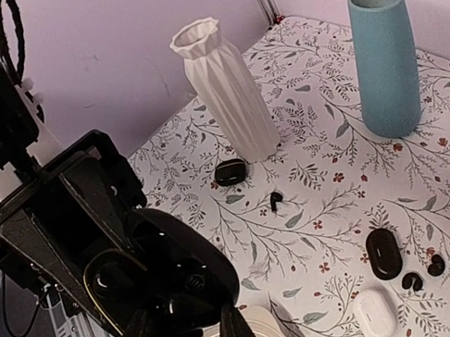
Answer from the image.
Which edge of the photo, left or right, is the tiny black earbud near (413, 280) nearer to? Right
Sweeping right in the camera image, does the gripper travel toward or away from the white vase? Toward
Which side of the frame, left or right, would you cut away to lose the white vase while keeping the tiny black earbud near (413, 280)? Left
